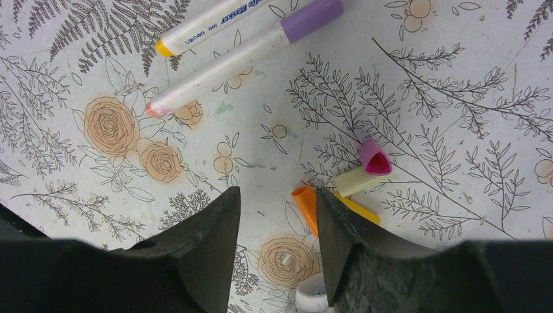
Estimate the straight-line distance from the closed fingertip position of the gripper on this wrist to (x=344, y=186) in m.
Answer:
0.038

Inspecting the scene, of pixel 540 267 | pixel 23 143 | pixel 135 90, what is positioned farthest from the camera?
pixel 23 143

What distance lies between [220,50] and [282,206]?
0.099 meters

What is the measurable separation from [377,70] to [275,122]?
0.201ft

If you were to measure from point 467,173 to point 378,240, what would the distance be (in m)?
0.107

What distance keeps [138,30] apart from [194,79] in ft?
0.161

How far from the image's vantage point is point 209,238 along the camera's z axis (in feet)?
0.274

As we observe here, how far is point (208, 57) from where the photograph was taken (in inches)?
6.33

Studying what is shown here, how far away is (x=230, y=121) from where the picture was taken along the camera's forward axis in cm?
16.9

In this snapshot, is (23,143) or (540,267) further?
(23,143)

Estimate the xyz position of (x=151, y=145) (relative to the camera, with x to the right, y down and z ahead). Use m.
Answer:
(-0.082, -0.009, 0.182)

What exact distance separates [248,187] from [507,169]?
144mm

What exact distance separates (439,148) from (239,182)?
4.59 inches

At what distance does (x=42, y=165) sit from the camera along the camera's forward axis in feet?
0.663

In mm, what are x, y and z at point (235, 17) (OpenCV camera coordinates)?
(-23, -75, 149)

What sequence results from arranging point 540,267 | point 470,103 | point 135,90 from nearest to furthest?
point 540,267 < point 470,103 < point 135,90

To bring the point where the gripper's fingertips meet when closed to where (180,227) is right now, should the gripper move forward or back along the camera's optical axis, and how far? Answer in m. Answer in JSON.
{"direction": "back", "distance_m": 0.058}

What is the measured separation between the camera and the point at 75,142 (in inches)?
7.56

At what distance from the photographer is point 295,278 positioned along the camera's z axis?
19.0 centimetres

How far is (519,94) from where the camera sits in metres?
0.138

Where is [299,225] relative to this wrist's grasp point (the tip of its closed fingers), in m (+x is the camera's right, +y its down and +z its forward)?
(0.014, 0.024, 0.029)

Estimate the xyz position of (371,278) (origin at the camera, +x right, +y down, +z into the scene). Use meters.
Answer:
(0.019, 0.024, 0.057)

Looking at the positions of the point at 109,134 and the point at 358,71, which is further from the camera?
the point at 109,134

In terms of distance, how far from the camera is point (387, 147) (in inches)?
6.17

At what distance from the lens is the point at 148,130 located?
7.08 inches

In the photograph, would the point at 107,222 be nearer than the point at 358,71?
No

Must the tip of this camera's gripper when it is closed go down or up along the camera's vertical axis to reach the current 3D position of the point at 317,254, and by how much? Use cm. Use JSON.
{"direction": "down", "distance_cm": 4.4}
